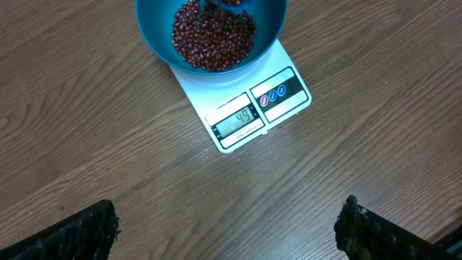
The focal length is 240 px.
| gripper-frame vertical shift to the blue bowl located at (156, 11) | up by 7.8 cm |
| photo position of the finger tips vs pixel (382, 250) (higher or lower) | higher |
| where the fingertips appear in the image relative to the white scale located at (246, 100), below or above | below |
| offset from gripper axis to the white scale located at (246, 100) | right by 2.1 cm, down by 3.5 cm |
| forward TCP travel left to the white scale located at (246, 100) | 24.6 cm |
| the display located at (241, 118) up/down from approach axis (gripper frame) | down by 5.8 cm |
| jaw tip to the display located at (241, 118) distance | 24.2 cm |
